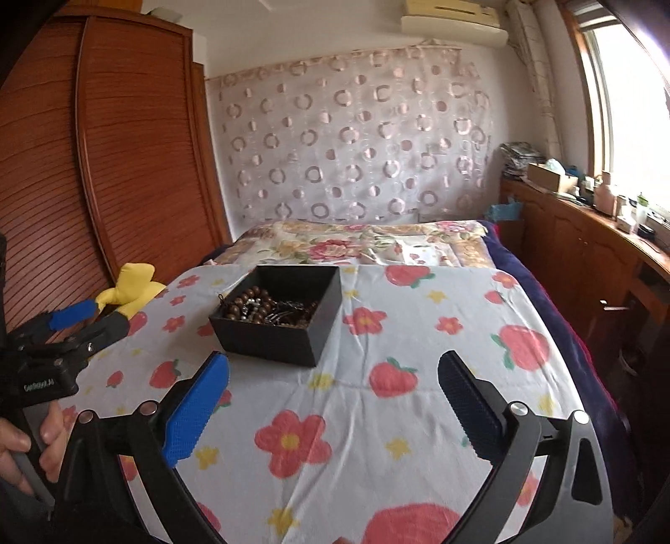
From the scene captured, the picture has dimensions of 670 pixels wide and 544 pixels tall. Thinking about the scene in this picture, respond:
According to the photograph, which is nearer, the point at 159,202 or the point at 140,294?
the point at 140,294

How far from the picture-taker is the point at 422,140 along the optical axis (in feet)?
5.67

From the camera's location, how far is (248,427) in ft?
0.68

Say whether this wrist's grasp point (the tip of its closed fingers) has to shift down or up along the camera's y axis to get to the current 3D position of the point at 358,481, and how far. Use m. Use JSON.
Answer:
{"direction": "down", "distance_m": 0.117}

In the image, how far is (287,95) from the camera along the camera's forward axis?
1.68 metres

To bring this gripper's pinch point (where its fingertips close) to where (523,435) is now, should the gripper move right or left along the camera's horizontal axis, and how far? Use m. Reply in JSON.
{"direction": "right", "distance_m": 0.051}

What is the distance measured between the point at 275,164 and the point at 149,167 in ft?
4.39

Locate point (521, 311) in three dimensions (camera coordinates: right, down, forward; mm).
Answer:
(268, 41, 296)

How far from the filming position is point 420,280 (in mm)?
397

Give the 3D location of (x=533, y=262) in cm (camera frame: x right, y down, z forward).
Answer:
(136.1, -13.6, 136.8)

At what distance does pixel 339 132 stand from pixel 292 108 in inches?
17.79

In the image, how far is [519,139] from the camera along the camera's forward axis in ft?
4.96

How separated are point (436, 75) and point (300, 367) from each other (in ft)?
7.28

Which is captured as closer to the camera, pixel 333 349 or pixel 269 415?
pixel 269 415

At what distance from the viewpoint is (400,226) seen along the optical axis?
138.2 cm

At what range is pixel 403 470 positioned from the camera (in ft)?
0.52

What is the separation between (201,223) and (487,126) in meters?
2.19

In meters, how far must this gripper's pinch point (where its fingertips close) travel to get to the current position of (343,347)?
0.17

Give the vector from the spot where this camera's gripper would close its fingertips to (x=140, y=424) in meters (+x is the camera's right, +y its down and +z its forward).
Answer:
(-0.058, 0.006, -0.078)

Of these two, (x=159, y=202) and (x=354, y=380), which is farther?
(x=159, y=202)

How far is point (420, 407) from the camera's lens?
0.21m

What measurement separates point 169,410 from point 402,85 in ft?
7.28

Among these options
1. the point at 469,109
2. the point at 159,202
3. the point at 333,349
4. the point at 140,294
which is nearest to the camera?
the point at 333,349

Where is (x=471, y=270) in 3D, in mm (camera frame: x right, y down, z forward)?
(239, -20, 403)

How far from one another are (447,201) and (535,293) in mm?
1418

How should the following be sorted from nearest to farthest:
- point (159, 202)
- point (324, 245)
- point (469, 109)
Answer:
point (159, 202) → point (324, 245) → point (469, 109)

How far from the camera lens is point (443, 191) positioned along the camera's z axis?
6.203ft
